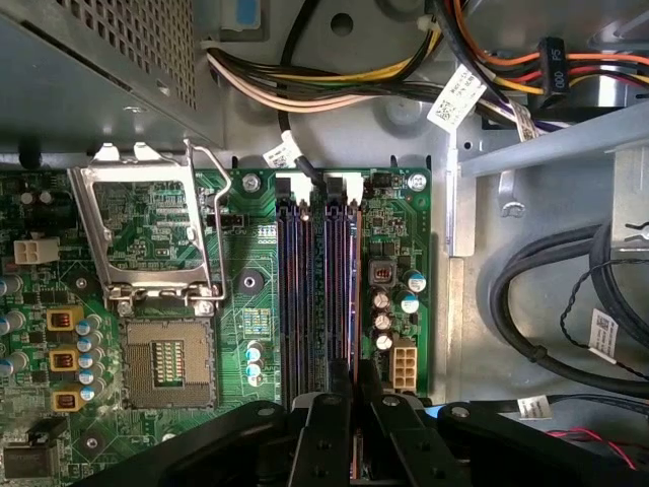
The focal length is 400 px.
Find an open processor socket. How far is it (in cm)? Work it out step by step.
Position in the image: (167, 359)
Edge pixels: (125, 364), (213, 362)
Size in the image = sqrt((213 - 125)^2 + (364 - 362)^2) = 88 px
Actual size ≈ 4.0 cm
Distance = focal length * actual size / size in the image = 400 * 4.0 / 88 = 18.2 cm
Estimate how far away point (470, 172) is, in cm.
16.4
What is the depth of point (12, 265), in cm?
17.3
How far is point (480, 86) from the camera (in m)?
0.142
